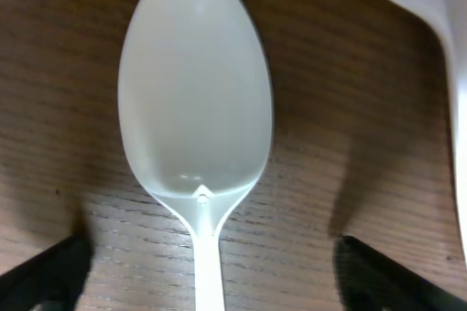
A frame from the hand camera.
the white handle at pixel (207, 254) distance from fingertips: 6 mm
